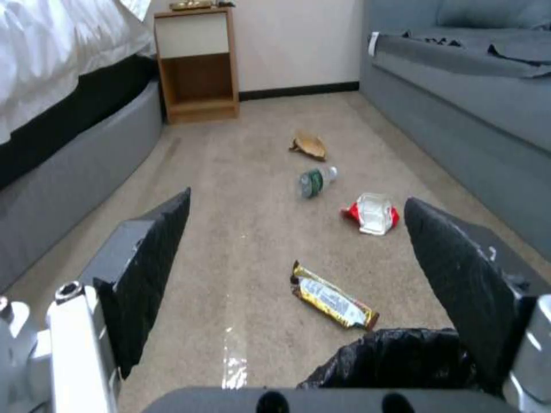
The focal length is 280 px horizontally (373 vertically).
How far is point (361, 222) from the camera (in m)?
0.769
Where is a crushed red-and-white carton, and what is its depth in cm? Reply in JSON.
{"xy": [376, 215], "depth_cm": 77.6}
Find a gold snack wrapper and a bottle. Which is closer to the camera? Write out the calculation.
Gold snack wrapper: pixel (349, 311), depth ~ 56.5 cm
Bottle: pixel (316, 179), depth ~ 90.7 cm
Compare the depths: 56.5 < 90.7
Closer: gold snack wrapper
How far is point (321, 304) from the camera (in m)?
0.584
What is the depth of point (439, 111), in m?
1.001
